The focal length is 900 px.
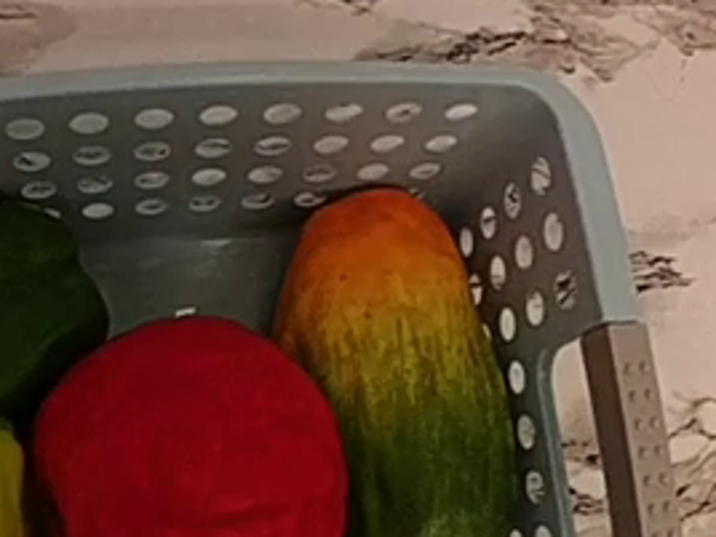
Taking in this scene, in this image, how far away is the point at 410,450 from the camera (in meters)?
0.21

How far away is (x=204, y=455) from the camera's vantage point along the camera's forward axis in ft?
0.58

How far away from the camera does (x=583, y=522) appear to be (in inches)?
10.61

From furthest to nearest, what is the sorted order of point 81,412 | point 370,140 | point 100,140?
point 370,140, point 100,140, point 81,412

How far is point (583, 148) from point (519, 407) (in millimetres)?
71

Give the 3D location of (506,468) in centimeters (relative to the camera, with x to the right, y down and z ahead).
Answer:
(3.7, 4.9, 21.8)

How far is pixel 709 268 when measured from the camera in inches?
12.32

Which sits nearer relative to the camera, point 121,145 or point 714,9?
point 121,145

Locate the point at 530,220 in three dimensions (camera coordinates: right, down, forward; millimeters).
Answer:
(44, -13, 228)

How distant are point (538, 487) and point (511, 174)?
83 millimetres

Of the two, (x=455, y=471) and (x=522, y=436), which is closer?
(x=455, y=471)

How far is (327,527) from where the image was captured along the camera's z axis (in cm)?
19.1

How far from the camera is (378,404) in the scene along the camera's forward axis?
213mm

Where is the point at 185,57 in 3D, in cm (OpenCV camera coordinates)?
(-5.6, -7.1, 29.1)

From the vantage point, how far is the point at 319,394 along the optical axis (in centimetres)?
20.4

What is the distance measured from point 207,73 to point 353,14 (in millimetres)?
130

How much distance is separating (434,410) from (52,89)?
115mm

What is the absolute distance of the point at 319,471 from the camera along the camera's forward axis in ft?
0.62

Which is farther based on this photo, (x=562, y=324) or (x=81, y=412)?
(x=562, y=324)

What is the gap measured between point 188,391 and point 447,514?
70mm

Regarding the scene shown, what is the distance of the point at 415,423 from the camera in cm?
21.3

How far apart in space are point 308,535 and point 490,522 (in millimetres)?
51

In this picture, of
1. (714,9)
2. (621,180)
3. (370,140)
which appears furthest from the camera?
(714,9)
